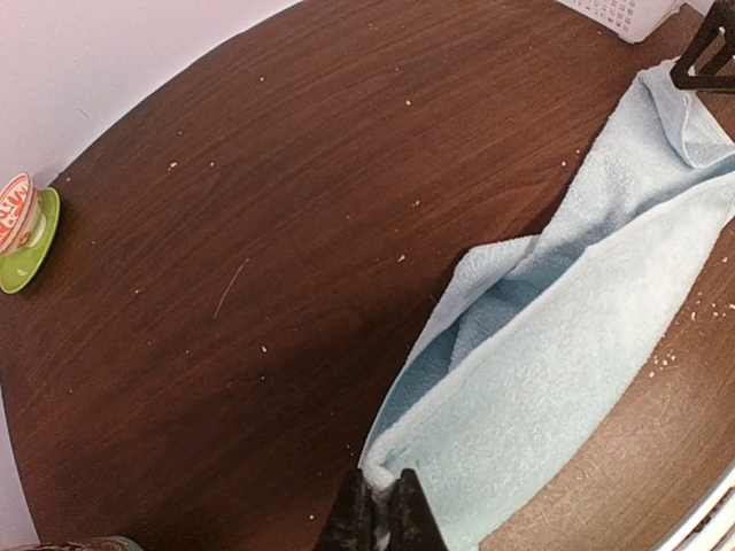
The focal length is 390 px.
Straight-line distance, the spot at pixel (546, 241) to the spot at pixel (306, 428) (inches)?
It comes to 8.2in.
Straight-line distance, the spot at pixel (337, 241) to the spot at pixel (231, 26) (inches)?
It comes to 15.9in.
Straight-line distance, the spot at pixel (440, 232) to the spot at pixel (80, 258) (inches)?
It comes to 15.2in.
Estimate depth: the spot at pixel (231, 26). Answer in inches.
Depth: 17.2in.
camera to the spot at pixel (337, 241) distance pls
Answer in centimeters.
The camera is 29.5cm from the spot at pixel (337, 241).
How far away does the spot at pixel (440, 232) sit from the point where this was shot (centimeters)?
Around 28.4cm.
